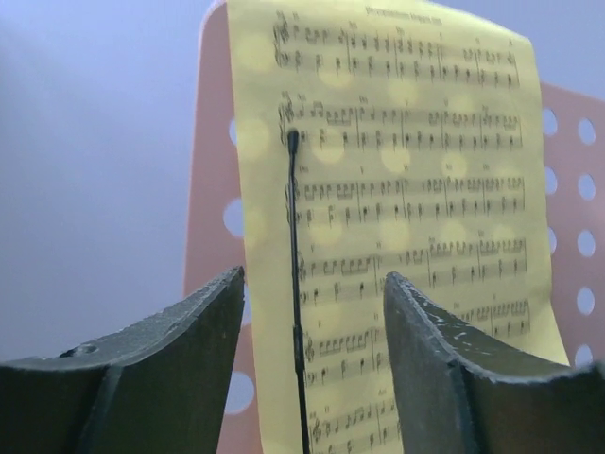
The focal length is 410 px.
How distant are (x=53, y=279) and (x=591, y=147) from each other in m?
0.72

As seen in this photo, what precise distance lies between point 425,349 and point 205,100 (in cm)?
16.1

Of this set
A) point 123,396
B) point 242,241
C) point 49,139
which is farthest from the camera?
point 49,139

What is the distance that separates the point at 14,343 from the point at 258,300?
641 millimetres

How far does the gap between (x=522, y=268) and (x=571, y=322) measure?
6.3 cm

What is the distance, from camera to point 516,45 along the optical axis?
27.1 cm

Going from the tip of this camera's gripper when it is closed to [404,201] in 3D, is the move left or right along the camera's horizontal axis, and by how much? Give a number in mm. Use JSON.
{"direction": "right", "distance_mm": 54}

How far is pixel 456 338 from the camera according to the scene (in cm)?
8.4

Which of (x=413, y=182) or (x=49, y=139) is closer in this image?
(x=413, y=182)

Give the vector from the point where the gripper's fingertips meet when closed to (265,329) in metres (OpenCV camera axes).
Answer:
(-0.022, 0.031, 0.050)

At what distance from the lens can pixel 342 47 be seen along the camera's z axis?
0.22 metres

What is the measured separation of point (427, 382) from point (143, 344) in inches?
2.25

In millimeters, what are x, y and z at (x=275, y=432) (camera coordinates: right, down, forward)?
(-13, 101, 201)

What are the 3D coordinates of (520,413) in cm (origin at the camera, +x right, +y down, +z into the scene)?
(2.6, 2.2, 4.7)

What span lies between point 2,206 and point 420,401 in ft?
2.38

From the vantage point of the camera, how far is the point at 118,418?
0.06 meters

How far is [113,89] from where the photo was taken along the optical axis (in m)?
0.64

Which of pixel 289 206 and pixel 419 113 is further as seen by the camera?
pixel 419 113

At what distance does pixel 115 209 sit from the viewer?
0.66 m

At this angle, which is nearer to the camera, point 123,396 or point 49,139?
point 123,396

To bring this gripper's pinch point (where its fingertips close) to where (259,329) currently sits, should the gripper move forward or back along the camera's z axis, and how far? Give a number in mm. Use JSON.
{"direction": "forward", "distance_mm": 49}

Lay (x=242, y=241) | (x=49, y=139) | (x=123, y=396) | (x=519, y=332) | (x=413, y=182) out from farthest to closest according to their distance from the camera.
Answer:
(x=49, y=139), (x=519, y=332), (x=413, y=182), (x=242, y=241), (x=123, y=396)

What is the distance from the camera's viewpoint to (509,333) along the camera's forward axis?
260 mm

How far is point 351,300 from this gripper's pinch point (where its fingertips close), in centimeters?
7.3

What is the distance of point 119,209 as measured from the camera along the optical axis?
0.66 meters

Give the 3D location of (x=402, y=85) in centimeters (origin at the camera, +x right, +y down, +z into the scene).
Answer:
(5.8, -8.2, 23.3)

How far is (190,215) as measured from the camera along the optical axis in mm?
194
